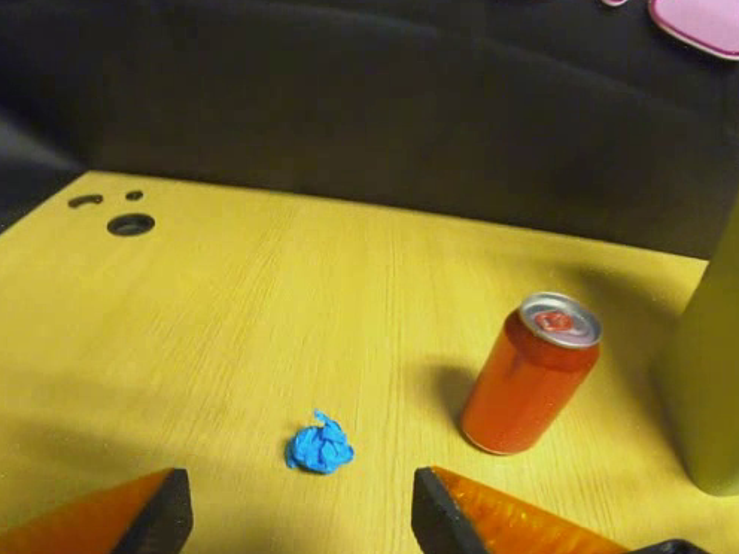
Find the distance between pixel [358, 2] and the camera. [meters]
0.370 meters
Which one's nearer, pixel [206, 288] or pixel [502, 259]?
pixel [206, 288]
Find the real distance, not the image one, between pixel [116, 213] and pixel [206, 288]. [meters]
0.191 meters
